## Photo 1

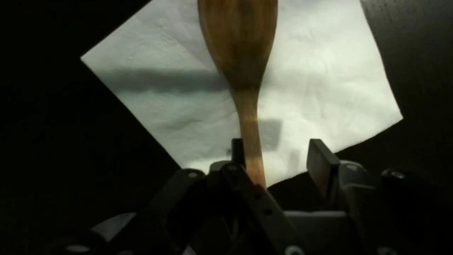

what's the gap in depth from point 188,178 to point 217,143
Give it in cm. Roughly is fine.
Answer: Around 8 cm.
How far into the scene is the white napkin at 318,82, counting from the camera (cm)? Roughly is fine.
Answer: Around 18 cm.
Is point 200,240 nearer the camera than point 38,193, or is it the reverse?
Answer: Point 38,193.
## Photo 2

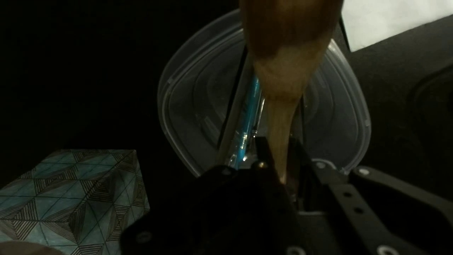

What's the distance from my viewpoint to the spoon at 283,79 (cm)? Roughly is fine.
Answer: Around 15 cm.
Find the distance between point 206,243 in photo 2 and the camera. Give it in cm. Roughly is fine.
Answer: Around 10 cm.
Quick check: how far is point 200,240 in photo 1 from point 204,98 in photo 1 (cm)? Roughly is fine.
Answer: Around 14 cm.
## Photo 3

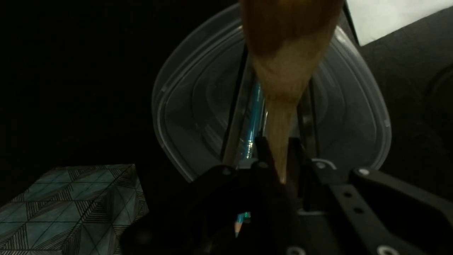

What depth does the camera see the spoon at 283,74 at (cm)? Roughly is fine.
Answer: Around 13 cm.
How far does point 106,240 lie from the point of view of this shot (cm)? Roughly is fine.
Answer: Around 26 cm.
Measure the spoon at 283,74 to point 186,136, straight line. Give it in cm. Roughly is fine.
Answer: Around 12 cm.
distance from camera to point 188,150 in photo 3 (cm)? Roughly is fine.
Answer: Around 23 cm.
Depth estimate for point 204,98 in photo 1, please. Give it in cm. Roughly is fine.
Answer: Around 18 cm.
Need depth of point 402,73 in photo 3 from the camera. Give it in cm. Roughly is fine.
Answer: Around 24 cm.
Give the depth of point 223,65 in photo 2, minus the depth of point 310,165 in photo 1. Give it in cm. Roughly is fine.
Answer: 10 cm.
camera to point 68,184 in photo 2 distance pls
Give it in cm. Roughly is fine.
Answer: Around 27 cm.
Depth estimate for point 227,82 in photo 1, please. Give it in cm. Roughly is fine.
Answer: Around 17 cm.
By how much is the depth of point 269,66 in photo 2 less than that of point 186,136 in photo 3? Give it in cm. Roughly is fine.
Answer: 8 cm.
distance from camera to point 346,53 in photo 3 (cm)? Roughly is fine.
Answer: Around 17 cm.
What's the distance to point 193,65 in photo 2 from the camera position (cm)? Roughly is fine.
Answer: Around 20 cm.
